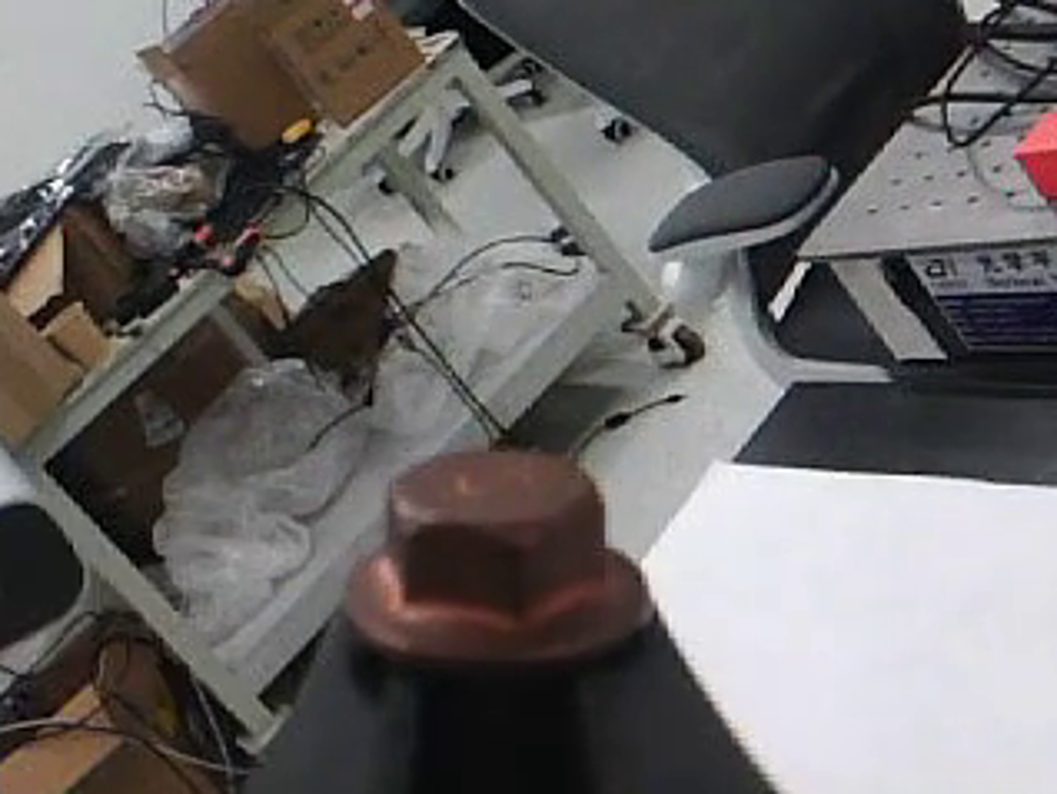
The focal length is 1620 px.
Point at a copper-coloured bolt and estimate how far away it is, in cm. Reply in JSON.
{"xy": [496, 573], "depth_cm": 9.9}
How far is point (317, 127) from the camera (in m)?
1.647
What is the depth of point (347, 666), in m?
0.103
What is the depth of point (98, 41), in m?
2.520
